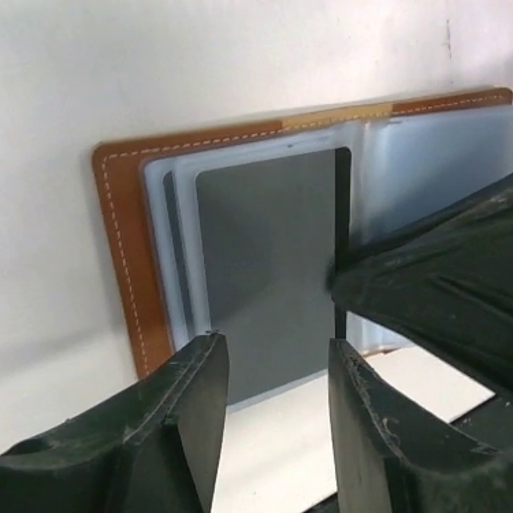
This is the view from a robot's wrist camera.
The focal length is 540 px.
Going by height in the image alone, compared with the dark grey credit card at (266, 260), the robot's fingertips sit lower.
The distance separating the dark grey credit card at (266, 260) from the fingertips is 3.7 cm.
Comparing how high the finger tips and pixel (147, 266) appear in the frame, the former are lower.
